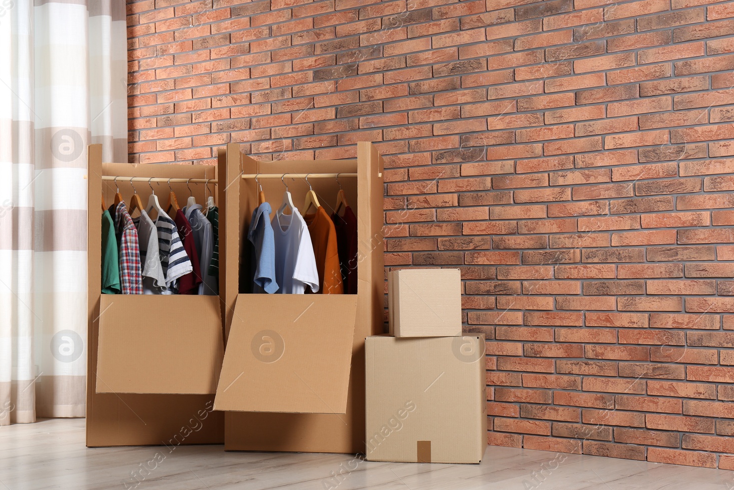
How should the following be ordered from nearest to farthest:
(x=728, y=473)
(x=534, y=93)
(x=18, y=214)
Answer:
1. (x=728, y=473)
2. (x=534, y=93)
3. (x=18, y=214)

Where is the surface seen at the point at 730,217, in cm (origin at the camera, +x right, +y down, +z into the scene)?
(140, -11, 271)

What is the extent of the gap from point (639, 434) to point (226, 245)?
1904mm

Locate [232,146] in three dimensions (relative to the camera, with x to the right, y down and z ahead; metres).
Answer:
(-0.59, -0.43, 3.07)

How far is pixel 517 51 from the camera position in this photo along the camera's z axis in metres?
3.16

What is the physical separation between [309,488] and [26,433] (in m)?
1.79

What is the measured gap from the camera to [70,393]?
3.87m

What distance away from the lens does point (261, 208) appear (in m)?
3.09

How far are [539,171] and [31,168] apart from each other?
269cm

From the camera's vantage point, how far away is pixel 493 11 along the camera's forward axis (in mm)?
3224

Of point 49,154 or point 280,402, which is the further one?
point 49,154

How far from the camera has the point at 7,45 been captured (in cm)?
373

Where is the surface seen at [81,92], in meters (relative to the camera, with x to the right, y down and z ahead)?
(-1.62, -0.86, 3.99)

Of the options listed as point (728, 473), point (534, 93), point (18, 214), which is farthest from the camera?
point (18, 214)

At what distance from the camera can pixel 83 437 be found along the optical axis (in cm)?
337

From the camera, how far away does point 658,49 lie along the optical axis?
2857mm

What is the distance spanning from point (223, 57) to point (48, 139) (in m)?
1.08

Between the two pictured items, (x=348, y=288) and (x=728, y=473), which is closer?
(x=728, y=473)

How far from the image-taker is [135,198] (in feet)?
11.2

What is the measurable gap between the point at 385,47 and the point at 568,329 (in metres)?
1.62

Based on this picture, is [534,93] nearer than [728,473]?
No

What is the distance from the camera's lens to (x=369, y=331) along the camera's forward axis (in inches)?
117

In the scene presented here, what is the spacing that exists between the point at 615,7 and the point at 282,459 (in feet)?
7.69
